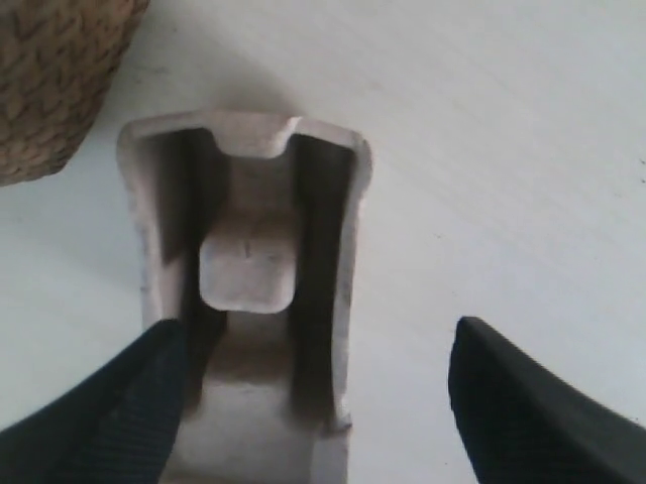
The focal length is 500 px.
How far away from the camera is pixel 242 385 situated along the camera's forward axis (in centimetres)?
14.8

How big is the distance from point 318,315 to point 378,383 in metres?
0.047

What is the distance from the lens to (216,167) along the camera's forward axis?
0.531 feet

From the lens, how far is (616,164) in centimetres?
16.3

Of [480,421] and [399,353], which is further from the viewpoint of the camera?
[399,353]

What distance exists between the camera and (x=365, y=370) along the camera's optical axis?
0.632 ft

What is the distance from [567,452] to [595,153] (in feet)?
0.396

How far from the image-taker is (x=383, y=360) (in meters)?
0.191

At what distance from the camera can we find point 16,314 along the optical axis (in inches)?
7.52

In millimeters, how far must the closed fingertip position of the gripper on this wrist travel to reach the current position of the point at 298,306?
48

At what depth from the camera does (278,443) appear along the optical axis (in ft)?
0.487

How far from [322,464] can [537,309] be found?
0.094 meters

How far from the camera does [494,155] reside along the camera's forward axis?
164mm

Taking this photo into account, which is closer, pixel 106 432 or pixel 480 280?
pixel 106 432

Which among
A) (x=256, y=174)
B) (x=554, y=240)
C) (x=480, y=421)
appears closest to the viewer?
(x=480, y=421)

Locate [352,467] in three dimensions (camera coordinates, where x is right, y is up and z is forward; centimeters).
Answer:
(1.3, -10.2, 20.8)

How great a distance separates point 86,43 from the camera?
121 millimetres

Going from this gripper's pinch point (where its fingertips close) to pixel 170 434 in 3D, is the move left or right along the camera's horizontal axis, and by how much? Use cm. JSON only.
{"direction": "left", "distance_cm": 3.2}

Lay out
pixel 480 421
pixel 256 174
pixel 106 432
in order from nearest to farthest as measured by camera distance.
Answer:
pixel 106 432
pixel 480 421
pixel 256 174

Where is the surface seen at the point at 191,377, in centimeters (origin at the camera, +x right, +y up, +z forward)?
(-4.0, -4.8, 15.3)

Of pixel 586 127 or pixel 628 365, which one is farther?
pixel 628 365

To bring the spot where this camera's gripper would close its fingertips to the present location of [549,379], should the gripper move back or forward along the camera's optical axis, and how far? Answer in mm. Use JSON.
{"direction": "back", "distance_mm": 32}

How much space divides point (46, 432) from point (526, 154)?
0.489 feet

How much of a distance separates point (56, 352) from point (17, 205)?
0.060 m

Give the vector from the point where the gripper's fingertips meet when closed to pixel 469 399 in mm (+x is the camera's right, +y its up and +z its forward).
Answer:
(32, -6, -14)

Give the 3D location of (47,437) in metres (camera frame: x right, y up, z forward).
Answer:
(-0.039, -0.031, 0.072)

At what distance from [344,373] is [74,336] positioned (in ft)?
0.377
